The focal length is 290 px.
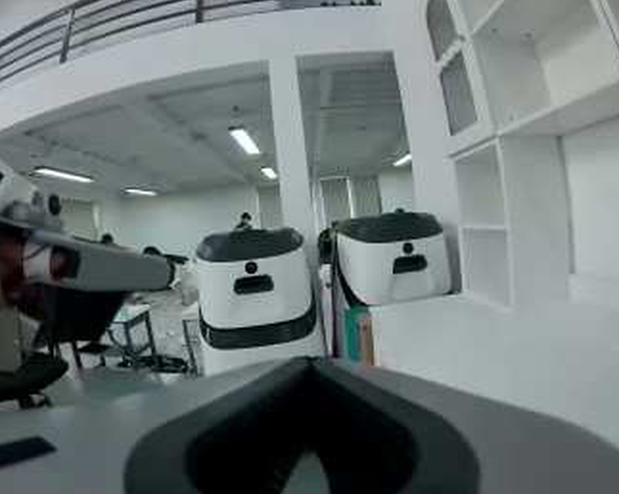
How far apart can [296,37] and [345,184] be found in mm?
3857

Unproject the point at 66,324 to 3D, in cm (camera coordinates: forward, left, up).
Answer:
(20.0, 20.2, -6.9)

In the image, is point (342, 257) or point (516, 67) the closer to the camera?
point (516, 67)

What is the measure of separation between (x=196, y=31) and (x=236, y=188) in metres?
3.758

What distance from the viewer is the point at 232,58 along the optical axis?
198.8 centimetres

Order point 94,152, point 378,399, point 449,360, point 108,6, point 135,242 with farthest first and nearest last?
point 135,242, point 94,152, point 108,6, point 449,360, point 378,399

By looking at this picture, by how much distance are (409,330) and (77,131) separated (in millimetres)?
4177

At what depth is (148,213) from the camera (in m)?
5.589

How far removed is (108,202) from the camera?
5.494m

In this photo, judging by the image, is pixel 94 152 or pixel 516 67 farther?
pixel 94 152

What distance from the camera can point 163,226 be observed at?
18.494 feet

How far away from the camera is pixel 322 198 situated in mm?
5725

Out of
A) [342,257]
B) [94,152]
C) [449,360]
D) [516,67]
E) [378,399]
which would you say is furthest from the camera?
[94,152]

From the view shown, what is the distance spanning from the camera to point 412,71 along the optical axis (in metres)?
1.697

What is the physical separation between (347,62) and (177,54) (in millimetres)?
1453

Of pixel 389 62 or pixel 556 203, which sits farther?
pixel 389 62

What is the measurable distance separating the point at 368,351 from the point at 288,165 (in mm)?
1471

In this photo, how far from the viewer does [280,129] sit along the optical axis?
205.3cm

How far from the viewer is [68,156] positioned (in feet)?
11.636

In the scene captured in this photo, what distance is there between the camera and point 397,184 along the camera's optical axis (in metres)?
5.604

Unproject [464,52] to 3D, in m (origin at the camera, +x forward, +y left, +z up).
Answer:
(0.710, -0.483, 0.593)

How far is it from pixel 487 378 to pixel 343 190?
5.435 meters

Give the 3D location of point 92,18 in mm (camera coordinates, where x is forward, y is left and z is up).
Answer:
(2112, 2366, 2380)
